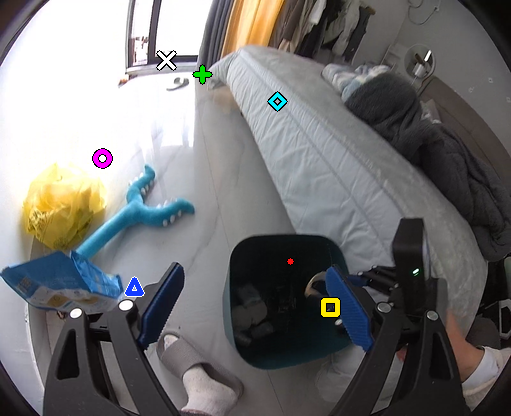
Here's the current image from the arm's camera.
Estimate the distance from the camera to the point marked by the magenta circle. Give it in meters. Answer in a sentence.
The point marked by the magenta circle lies at roughly 0.673 meters from the camera.
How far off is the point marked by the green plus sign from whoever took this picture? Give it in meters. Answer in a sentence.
The distance from the camera to the point marked by the green plus sign is 1.394 meters.
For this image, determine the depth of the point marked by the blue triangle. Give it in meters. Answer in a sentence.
From the lens, the point marked by the blue triangle is about 0.457 meters away.
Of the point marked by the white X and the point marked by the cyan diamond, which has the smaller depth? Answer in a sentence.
The nearer to the camera, of the point marked by the white X and the point marked by the cyan diamond, is the point marked by the cyan diamond.
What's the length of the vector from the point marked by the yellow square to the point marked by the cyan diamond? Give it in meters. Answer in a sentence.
The 3D distance between the point marked by the yellow square and the point marked by the cyan diamond comes to 0.531 meters.
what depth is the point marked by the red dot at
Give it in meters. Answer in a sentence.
From the viewpoint of this photo, the point marked by the red dot is 0.433 meters away.
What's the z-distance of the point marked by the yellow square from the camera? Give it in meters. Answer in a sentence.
The z-distance from the camera to the point marked by the yellow square is 0.195 meters.
